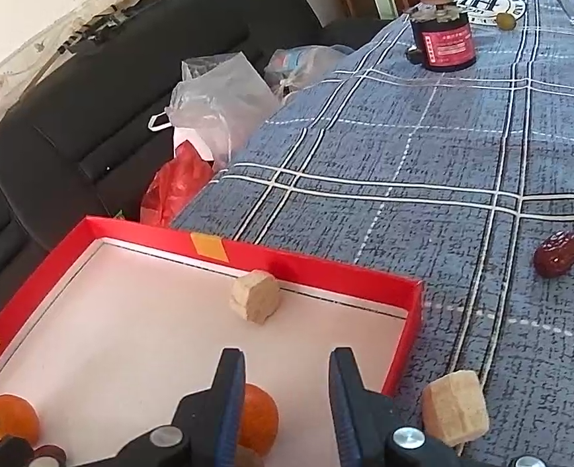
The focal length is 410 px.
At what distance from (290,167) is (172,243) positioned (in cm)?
10.6

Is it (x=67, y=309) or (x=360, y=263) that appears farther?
(x=67, y=309)

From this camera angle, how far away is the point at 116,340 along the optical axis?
22.9 centimetres

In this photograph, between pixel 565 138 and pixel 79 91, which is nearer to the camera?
pixel 565 138

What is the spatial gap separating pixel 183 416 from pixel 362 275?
114mm

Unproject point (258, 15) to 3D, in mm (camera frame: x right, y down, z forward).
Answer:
(-82, -653, 1097)

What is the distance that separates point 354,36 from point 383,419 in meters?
1.238

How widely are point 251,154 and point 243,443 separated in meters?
0.240

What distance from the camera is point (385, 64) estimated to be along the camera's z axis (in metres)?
0.375

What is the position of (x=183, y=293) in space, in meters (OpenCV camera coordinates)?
(-0.063, 0.036, 0.240)

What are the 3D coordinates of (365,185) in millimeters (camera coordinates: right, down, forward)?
(52, -33, 270)

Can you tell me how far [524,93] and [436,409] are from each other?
273 millimetres

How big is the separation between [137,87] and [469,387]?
3.403 ft

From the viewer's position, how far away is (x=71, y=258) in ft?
0.952

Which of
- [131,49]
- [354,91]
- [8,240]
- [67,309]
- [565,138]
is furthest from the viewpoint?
[131,49]

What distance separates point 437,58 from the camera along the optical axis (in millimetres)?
342

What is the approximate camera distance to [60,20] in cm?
96.1

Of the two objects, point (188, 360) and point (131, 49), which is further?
point (131, 49)

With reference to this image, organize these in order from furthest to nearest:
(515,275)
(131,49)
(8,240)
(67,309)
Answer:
(131,49) → (8,240) → (67,309) → (515,275)

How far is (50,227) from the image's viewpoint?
86.8 cm

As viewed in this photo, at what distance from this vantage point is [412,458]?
0.068 m

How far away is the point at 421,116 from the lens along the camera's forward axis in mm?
303

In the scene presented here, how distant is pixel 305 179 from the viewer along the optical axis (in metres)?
0.293
